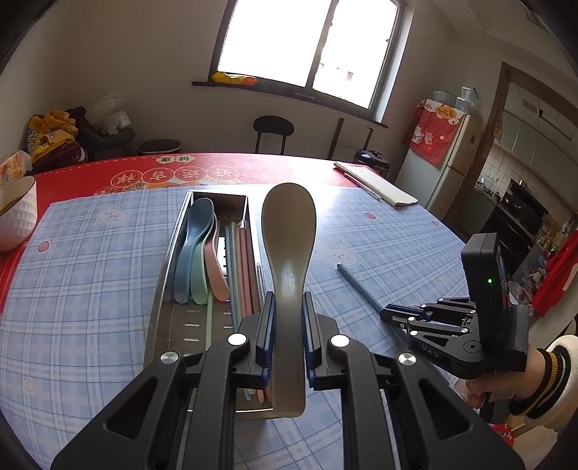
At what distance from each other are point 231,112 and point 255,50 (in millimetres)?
474

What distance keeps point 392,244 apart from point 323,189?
210 millimetres

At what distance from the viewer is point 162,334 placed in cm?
14.7

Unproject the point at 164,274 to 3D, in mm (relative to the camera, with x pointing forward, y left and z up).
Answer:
(174, 109, -30)

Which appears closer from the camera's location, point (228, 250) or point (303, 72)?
point (228, 250)

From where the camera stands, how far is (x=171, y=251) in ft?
0.65

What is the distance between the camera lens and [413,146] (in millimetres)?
1647

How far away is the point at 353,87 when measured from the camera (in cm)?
144.4

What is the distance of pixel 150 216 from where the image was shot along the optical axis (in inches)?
11.38

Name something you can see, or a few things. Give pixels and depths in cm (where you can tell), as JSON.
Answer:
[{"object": "long grey-brown plastic rice spoon", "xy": [289, 239], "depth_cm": 13.9}, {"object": "notebook", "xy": [376, 184], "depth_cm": 61.9}, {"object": "white bowl", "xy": [16, 213]}, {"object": "steel utensil tray", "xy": [170, 275], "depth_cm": 18.5}]

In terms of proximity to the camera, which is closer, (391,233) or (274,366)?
(274,366)

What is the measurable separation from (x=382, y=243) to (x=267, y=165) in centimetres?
34.6

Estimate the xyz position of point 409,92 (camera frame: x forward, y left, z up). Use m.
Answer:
(1.452, -1.104, 1.334)

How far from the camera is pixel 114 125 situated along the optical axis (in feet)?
2.15

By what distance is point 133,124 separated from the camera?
0.85 meters

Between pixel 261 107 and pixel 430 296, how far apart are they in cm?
128.2

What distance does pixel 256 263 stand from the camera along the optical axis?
21.4 centimetres
